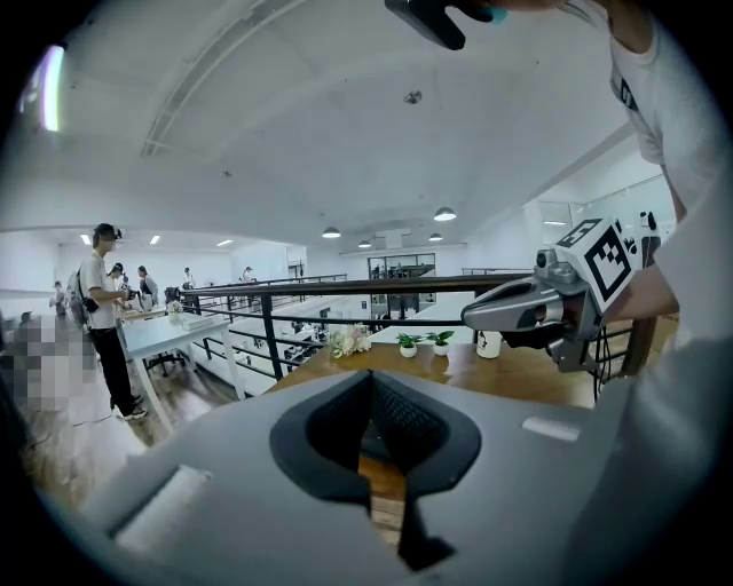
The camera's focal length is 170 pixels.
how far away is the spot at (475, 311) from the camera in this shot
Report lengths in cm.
Roughly 16.3cm.
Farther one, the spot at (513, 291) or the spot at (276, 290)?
That's the spot at (276, 290).
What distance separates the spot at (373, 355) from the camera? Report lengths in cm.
Somewhere near 65.6cm.
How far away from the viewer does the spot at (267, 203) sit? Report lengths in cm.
That's 350.5cm.
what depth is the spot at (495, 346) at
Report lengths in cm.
Somewhere near 51.5cm.
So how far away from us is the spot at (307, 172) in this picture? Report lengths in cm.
Maybe 306.4cm.
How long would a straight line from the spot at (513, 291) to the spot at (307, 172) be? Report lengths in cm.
It comes to 406.9cm.
